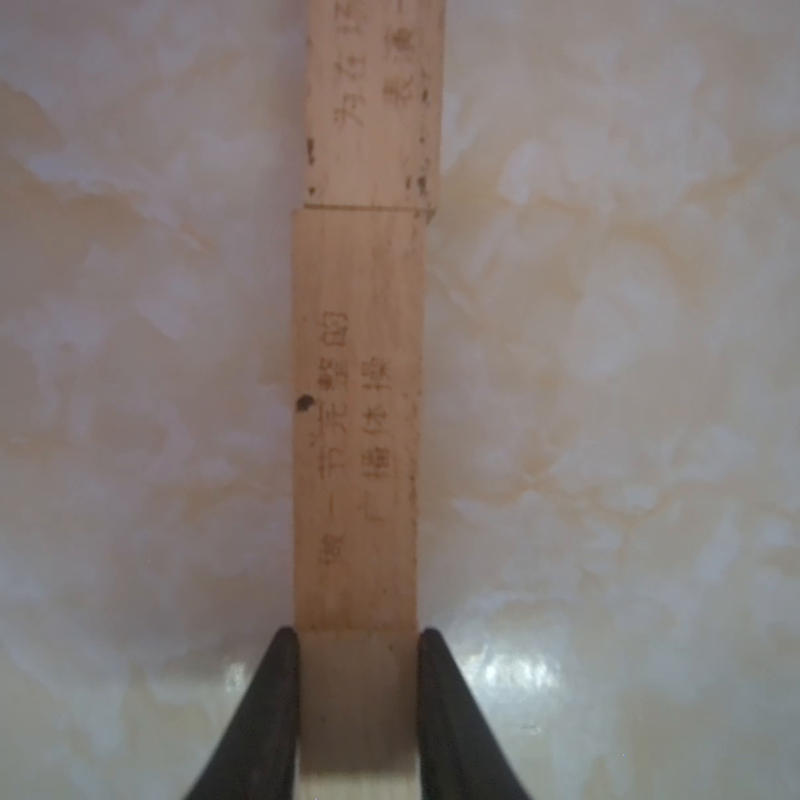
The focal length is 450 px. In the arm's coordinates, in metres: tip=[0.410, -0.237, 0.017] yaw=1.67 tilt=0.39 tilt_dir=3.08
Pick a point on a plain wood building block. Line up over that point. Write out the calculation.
Plain wood building block: pixel (355, 416)
Spot straight below the gripper: (359, 650)
Error right in the picture: about -0.001 m
Error up in the picture: about 0.048 m
Picture right, in the arm's axes = (cos(yaw), sin(yaw)) = (cos(1.67), sin(1.67)) = (-0.099, 0.995)
Picture up, in the arm's axes = (-sin(yaw), cos(yaw)) = (-0.995, -0.099)
Move = error right * picture right + error up * picture up = -0.001 * (-0.099, 0.995) + 0.048 * (-0.995, -0.099) = (-0.048, -0.006) m
Goal = tip + move = (0.410, -0.237) + (-0.048, -0.006) = (0.362, -0.243) m
Distance to move = sqrt((-0.048)^2 + (-0.006)^2) = 0.048 m
Lined up to begin with (within 0.02 m)? 0.048 >= 0.02, so no
